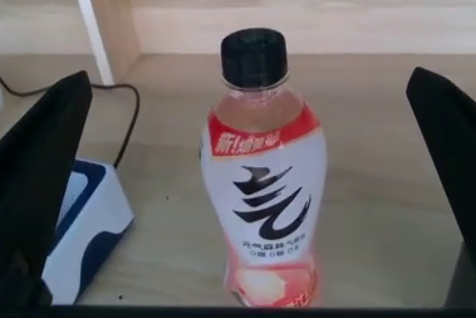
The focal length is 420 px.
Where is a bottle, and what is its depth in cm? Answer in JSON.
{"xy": [264, 143], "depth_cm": 17.9}
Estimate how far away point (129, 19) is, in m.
0.629
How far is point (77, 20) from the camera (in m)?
0.653
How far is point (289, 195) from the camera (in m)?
0.186
